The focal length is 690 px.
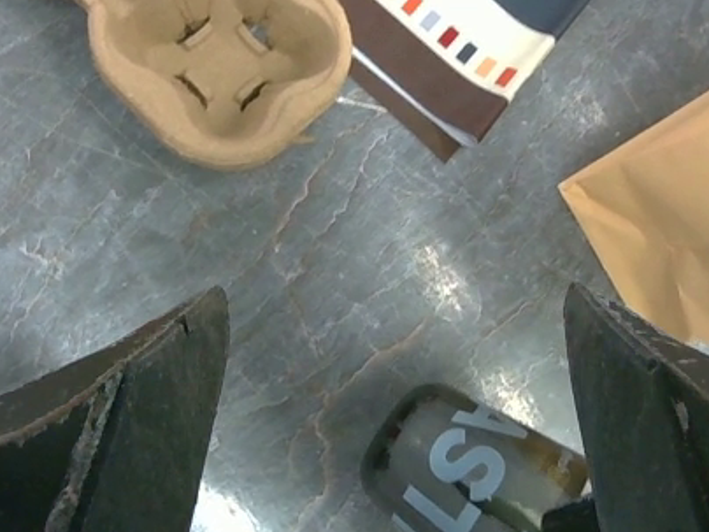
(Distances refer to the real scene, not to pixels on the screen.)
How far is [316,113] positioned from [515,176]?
135 mm

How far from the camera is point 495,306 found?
1.276ft

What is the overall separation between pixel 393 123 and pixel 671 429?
31.0cm

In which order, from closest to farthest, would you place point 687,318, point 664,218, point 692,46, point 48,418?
1. point 48,418
2. point 664,218
3. point 687,318
4. point 692,46

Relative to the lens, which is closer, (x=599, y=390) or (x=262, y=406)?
(x=599, y=390)

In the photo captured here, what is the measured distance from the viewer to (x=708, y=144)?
27.0 cm

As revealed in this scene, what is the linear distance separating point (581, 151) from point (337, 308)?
176mm

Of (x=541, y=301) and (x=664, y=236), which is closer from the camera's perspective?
(x=664, y=236)

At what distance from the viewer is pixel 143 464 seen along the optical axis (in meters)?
0.105

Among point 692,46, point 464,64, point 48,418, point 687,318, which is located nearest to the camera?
point 48,418

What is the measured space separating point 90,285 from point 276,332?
0.094 m

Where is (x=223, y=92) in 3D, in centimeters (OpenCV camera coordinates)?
(-6.6, -8.9, 35.0)

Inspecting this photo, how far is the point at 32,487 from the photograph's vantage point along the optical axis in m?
0.075

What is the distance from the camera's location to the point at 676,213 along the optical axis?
31.9 centimetres

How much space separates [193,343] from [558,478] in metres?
0.211

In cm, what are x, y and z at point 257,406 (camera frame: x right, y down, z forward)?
(-4.9, 7.1, 36.1)

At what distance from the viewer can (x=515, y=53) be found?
392 millimetres

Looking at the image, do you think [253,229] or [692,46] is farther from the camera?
[692,46]

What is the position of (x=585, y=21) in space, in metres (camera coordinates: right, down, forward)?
(0.144, -0.152, 0.411)

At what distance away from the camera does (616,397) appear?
0.113 m

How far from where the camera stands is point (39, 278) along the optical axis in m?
0.344

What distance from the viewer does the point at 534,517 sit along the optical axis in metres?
0.280

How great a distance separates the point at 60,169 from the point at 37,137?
0.019m
